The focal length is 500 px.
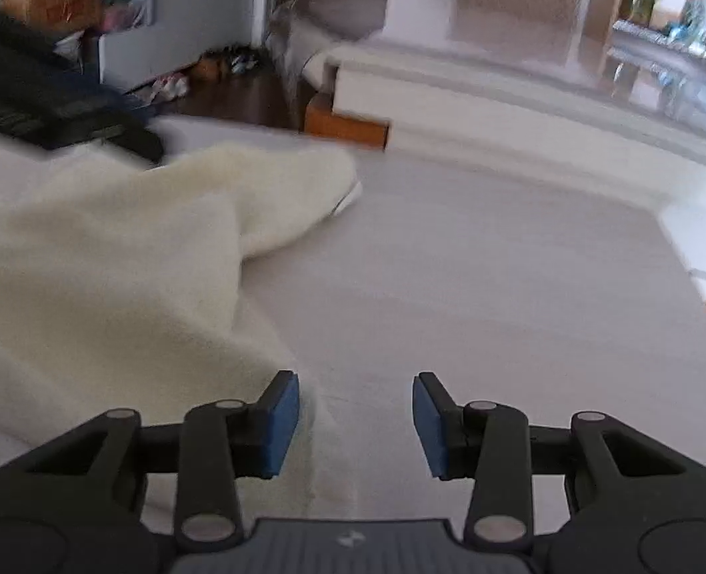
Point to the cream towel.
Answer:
(84, 284)

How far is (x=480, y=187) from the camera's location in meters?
0.358

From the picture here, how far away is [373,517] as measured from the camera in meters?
0.144

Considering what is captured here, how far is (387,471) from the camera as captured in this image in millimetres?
160

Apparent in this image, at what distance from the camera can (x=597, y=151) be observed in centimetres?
35.4

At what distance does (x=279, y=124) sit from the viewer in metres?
2.209

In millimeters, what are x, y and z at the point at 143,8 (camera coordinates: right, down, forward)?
(-1019, -1346, 1970)

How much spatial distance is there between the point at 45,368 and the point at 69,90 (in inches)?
3.76

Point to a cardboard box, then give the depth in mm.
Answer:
(51,7), 1476 mm

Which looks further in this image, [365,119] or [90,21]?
[90,21]

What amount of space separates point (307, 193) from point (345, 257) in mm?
49

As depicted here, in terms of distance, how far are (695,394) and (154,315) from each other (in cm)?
24.6

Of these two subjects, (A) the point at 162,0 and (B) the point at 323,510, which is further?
(A) the point at 162,0

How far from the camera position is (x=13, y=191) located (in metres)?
0.283

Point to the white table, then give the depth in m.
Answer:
(485, 284), 0.257 m

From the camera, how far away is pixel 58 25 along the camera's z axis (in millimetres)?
1552

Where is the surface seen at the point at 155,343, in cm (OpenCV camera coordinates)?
(-6.6, 1.9, 15.6)

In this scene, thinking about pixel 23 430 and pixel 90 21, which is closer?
pixel 23 430

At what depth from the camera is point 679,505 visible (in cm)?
5.4

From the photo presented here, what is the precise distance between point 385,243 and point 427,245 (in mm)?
25
